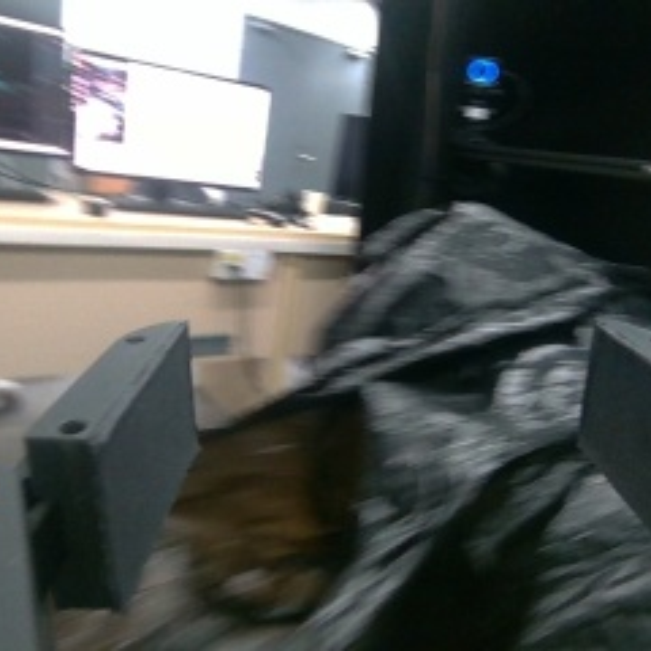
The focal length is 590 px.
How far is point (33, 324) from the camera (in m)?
1.483
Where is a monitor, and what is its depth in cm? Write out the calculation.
Location: (169, 123)
Edge pixels: (75, 109), (268, 137)
Size in pixels = sqrt((268 - 75)**2 + (137 - 109)**2) = 195 px
Real size ~ 63.7 cm
Depth = focal length * real size / size in pixels = 590 * 63.7 / 195 = 192.7 cm
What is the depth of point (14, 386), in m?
2.059
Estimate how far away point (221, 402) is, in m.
2.221
